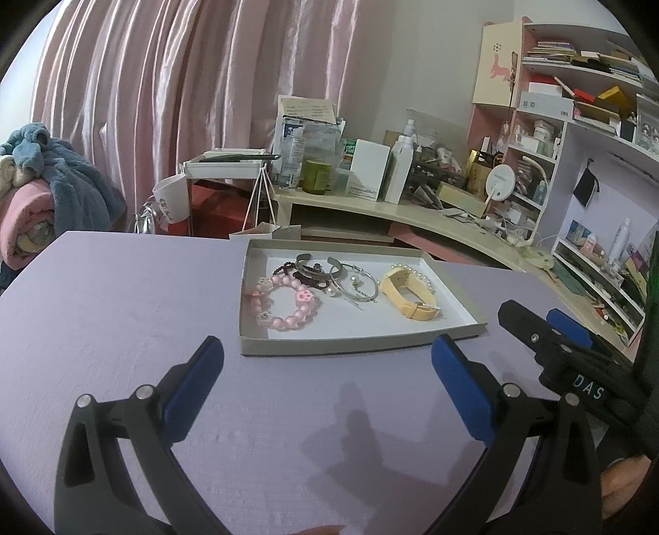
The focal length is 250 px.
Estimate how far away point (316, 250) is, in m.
0.38
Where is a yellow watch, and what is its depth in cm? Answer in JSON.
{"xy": [422, 311], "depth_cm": 29.3}
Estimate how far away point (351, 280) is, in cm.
35.4
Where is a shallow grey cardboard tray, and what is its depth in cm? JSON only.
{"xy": [250, 346], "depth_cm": 20.7}
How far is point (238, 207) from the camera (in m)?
0.70
